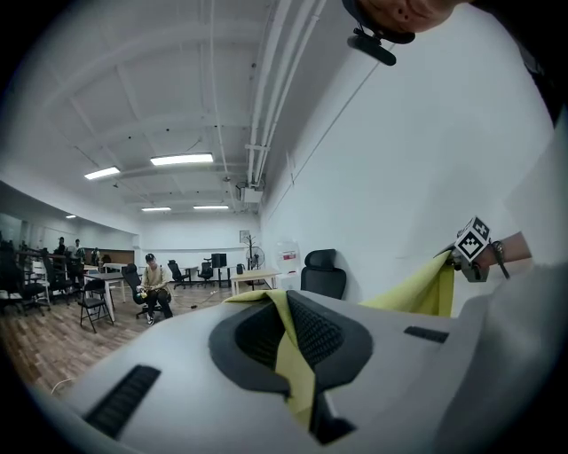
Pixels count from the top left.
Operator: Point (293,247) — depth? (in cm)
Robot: Its depth is about 176.0 centimetres.
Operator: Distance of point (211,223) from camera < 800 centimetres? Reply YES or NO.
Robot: YES.
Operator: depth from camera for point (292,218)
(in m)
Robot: Depth: 1.995 metres.
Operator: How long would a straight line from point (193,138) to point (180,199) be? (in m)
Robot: About 2.759 metres apart.
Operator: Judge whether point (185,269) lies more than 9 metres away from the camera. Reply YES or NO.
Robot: NO.
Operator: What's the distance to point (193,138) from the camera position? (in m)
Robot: Somewhere near 2.229 metres.
